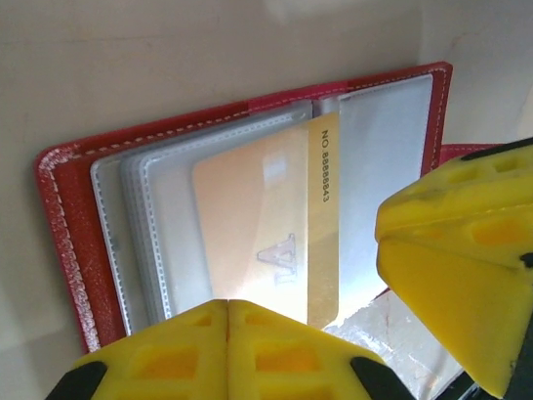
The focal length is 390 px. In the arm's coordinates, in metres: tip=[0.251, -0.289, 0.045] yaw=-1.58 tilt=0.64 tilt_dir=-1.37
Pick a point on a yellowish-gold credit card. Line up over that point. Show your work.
Yellowish-gold credit card: at (251, 216)
Spot straight below the gripper: (195, 290)
Error right in the picture ~ 0.020 m
Error up in the picture ~ 0.017 m
Picture right, in the arm's axes = (cos(yaw), sin(yaw)) = (cos(-1.58), sin(-1.58)) = (-0.009, -1.000)
Picture up, in the arm's axes = (-sin(yaw), cos(yaw)) = (1.000, -0.009)
Move = error right * picture right + error up * picture up = 0.020 * (-0.009, -1.000) + 0.017 * (1.000, -0.009) = (0.017, -0.020) m
Target = tip + move = (0.251, -0.289) + (0.017, -0.020) = (0.268, -0.309) m
Length of the move = sqrt(0.017**2 + (-0.020)**2) = 0.026 m
Lined up to begin with (within 0.02 m)? 0.026 >= 0.02, so no
